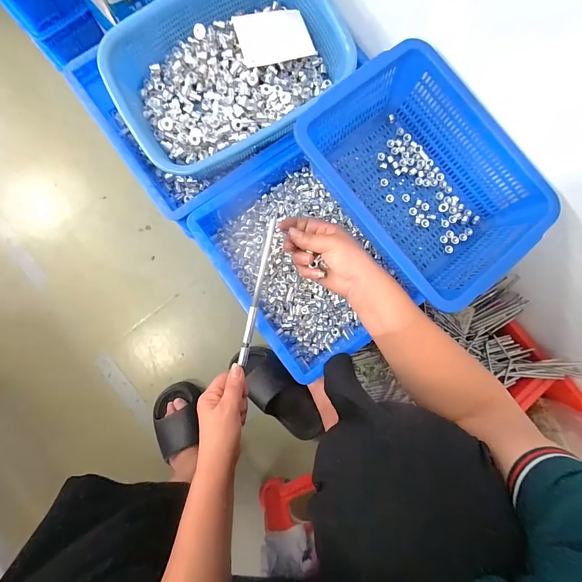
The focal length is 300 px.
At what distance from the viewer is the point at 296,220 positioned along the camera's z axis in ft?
1.366

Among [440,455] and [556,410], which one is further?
[556,410]

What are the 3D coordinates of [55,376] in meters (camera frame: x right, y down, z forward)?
(-0.586, 0.212, 0.752)

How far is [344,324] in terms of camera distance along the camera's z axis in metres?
0.481

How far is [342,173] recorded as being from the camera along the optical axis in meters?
0.474

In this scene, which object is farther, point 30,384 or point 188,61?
point 30,384

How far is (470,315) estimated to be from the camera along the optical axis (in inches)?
23.98

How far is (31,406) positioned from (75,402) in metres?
0.103

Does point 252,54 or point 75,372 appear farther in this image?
point 75,372

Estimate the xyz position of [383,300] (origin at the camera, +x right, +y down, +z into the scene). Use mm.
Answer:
(111, 11, 364)

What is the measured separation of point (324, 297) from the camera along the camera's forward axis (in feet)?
1.545

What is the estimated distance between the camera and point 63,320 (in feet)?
2.518

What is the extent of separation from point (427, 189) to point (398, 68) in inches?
6.87

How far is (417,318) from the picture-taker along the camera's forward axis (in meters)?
0.355

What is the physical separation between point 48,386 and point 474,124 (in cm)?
102.3

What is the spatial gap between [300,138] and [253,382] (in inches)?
18.93

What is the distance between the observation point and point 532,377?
2.016 ft

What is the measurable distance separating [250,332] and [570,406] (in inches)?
27.99

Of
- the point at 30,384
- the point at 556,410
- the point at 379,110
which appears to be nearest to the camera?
the point at 379,110

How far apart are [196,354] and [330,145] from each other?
1.846 feet

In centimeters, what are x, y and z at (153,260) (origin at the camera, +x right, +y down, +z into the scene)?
(-34.4, -7.7, 75.4)

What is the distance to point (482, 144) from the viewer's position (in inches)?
16.51

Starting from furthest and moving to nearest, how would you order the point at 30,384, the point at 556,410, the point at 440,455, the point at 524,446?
the point at 30,384
the point at 556,410
the point at 440,455
the point at 524,446
